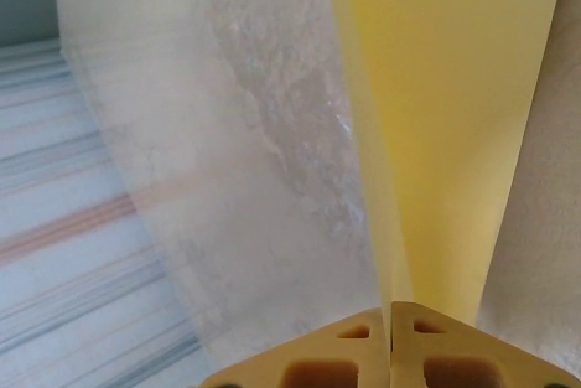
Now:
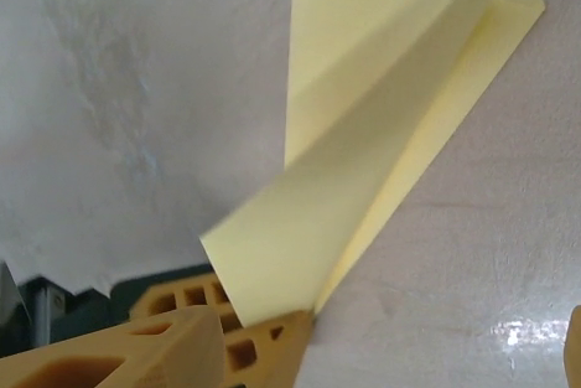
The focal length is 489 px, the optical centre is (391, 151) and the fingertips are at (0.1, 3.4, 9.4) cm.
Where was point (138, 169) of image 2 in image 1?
[338, 218]
